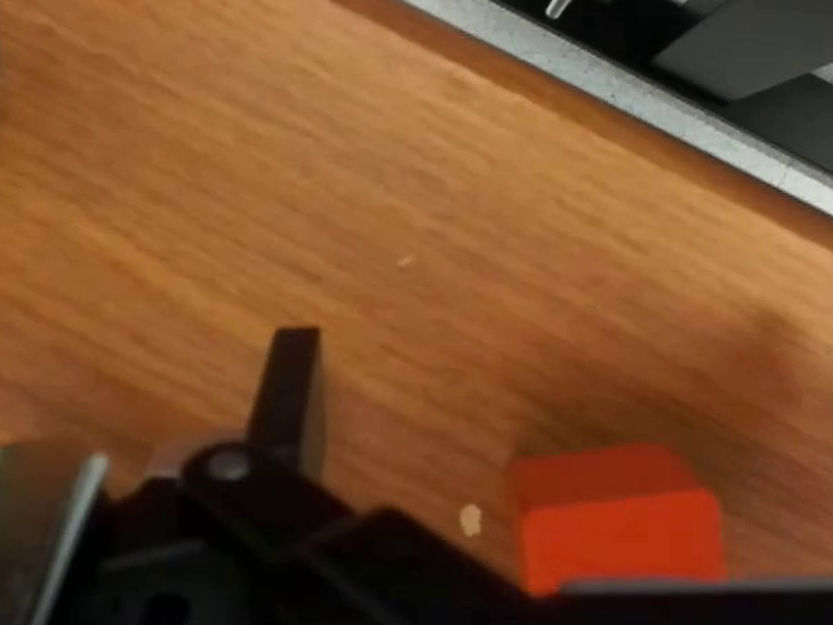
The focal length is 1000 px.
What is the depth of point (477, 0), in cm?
90.5
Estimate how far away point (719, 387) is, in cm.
17.5
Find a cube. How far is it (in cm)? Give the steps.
Position in the image: (628, 527)
Opposite edges: (512, 526), (719, 507)
Apparent size = √((719 − 512)² + (526 − 507)²) = 208 px
Physical size ≈ 2.9 cm
Depth = focal length × physical size / apparent size = 1000 × 2.9 / 208 = 13.9 cm
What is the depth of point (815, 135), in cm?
85.7
